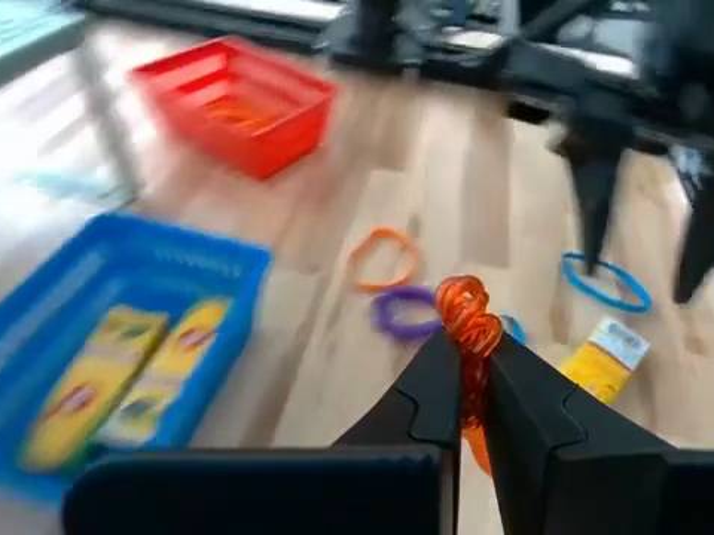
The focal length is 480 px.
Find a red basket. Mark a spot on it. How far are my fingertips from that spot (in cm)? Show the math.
Where the fingertips would meet: at (465, 355), depth ≈ 11.0 cm
Red basket: at (237, 101), depth ≈ 49.2 cm
Forward = object depth - fingertip depth = 49.2 - 11.0 = 38.2 cm
Right of the fingertips ≈ -19.9 cm
Down from the fingertips ≈ -19.3 cm
Straight-line distance = √(forward² + right² + down²) = √(38.2² + (-19.9)² + (-19.3)²) = 47.2 cm
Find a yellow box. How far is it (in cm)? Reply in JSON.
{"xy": [601, 364], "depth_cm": 31.0}
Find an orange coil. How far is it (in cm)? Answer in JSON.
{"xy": [472, 326], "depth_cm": 9.6}
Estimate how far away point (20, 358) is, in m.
0.249
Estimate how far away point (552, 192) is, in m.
0.458
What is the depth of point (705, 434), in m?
0.299
